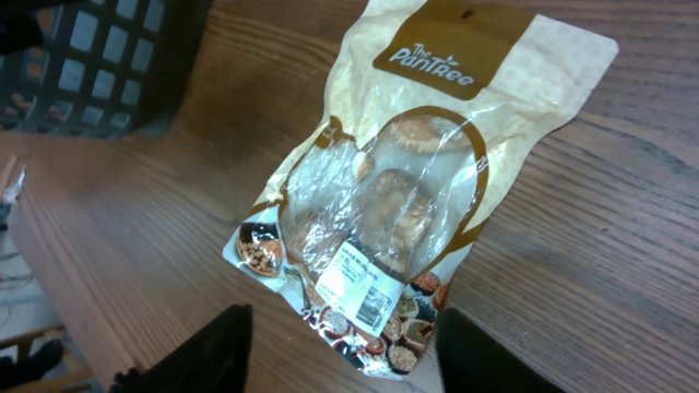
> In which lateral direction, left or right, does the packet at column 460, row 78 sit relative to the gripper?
right
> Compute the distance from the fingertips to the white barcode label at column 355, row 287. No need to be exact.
12 centimetres
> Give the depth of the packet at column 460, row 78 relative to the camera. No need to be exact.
19 centimetres
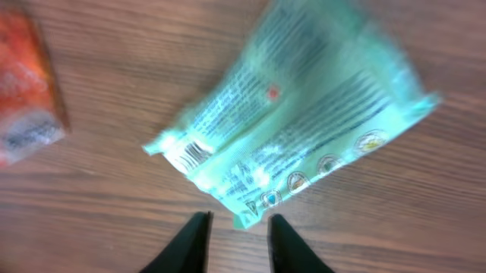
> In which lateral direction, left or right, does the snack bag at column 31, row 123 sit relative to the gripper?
left
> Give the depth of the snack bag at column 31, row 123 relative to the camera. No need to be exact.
14 centimetres
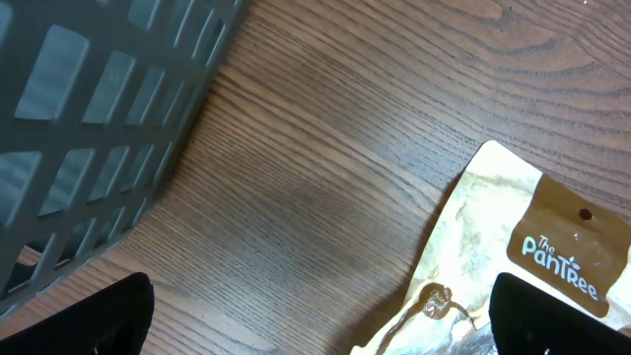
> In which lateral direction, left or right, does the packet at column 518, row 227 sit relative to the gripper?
right
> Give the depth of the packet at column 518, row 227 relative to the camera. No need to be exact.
20 centimetres
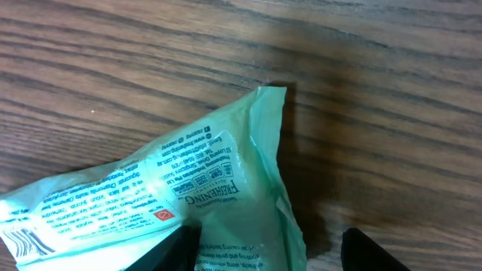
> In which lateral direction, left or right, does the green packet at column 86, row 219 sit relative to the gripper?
left
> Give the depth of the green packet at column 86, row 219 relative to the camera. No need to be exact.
10 centimetres
